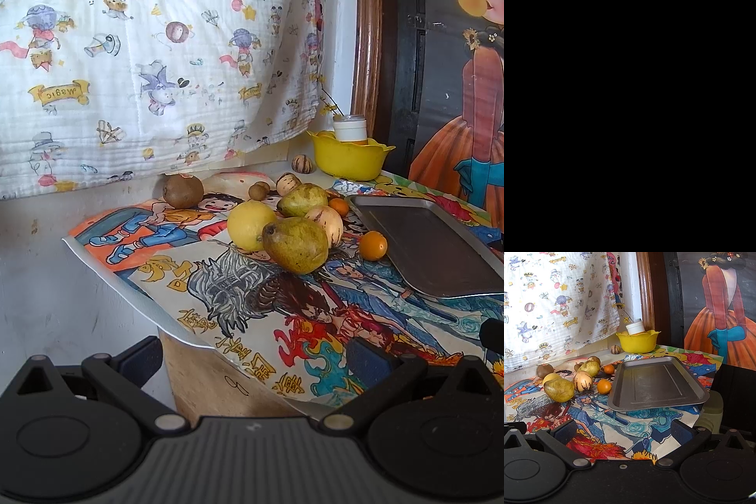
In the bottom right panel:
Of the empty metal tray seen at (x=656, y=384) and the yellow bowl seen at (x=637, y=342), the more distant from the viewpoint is the yellow bowl.
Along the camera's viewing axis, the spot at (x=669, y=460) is 5.5 cm out.
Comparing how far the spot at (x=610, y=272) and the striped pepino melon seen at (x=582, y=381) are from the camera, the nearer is the striped pepino melon seen at (x=582, y=381).
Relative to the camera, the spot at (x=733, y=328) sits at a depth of 66.8 cm.
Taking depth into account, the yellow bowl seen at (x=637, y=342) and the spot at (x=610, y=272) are 41.2 cm apart.
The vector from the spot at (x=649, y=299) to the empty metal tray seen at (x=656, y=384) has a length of 57.5 cm.
